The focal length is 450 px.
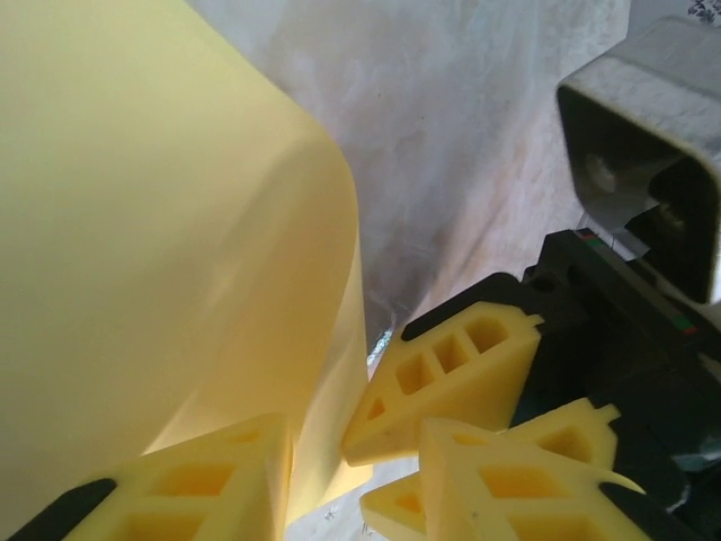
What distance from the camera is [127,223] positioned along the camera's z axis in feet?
0.265

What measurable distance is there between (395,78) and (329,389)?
97mm

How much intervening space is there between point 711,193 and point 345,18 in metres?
0.091

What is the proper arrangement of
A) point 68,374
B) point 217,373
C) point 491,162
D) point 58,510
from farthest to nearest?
point 491,162 > point 217,373 > point 68,374 > point 58,510

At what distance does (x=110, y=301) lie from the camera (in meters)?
0.082

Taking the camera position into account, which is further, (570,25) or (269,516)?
(570,25)

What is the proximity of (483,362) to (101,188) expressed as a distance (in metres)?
0.089

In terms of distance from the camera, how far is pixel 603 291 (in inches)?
4.20

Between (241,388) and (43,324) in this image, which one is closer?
(43,324)

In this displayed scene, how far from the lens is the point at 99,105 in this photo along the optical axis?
7.2 cm

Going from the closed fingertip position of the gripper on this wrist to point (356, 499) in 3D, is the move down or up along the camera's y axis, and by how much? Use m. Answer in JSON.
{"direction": "down", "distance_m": 0.059}

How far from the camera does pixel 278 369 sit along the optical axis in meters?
0.122

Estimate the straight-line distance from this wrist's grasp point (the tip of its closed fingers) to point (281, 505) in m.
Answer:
0.020

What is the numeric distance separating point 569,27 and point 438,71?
0.545 feet

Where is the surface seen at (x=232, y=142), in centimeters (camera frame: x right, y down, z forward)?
(-2.6, -2.8, 9.4)

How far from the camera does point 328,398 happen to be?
0.437 ft

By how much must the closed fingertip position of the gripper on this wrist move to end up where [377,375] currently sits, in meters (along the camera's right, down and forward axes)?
(0.006, -0.006, 0.028)

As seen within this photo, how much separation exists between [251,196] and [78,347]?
0.152 ft

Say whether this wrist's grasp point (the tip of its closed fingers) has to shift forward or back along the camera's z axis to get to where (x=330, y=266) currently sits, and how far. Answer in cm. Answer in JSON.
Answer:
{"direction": "forward", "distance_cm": 3.5}

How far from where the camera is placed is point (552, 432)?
0.297ft

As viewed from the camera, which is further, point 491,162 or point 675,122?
point 491,162

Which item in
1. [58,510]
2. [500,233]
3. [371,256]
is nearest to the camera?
[58,510]

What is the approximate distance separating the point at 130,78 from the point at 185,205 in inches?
0.97

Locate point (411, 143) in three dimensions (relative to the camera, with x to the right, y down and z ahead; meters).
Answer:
(0.020, -0.045, 0.153)

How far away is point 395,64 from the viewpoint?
13.4 cm

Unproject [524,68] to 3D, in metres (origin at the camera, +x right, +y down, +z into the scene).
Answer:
(0.085, -0.103, 0.220)

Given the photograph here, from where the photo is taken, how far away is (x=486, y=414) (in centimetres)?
11.8
